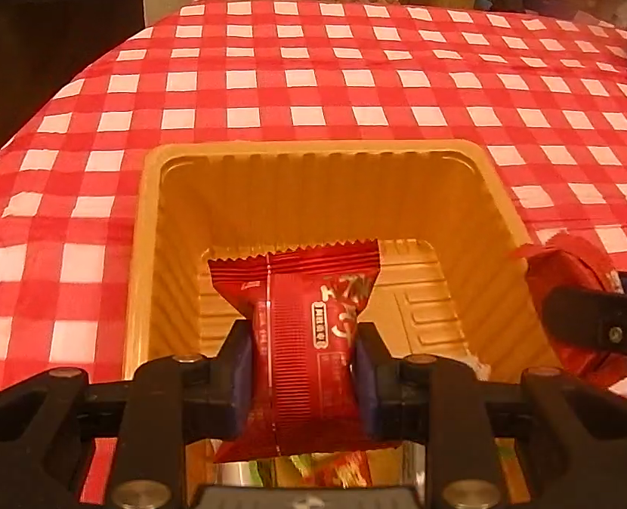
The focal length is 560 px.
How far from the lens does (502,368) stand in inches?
11.68

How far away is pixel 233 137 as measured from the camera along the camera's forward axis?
44.6cm

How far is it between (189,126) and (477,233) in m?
0.253

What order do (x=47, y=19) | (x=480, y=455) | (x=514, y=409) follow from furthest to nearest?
1. (x=47, y=19)
2. (x=514, y=409)
3. (x=480, y=455)

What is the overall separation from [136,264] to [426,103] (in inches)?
13.18

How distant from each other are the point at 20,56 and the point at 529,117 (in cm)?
207.7

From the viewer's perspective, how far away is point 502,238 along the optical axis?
31.1cm

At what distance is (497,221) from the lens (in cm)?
31.8

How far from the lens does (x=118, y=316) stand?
0.322 m

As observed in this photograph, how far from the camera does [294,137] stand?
1.484 feet

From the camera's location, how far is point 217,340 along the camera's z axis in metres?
0.318

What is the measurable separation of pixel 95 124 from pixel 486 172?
0.319m

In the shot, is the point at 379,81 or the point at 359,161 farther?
the point at 379,81

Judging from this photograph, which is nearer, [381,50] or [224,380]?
[224,380]

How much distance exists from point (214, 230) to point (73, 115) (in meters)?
0.203

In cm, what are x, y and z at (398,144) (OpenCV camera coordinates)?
(5.4, -6.9, 34.8)

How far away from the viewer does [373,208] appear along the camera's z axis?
1.192 ft

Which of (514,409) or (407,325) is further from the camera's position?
(407,325)

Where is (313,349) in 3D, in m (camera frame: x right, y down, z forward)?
(0.000, 0.024, 0.142)

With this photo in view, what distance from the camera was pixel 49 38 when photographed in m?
2.017

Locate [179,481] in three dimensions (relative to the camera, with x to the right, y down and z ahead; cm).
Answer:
(-1.7, 2.9, 6.6)

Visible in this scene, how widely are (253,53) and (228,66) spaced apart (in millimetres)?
38

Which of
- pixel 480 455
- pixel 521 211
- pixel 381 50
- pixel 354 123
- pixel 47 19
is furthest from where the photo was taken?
pixel 47 19
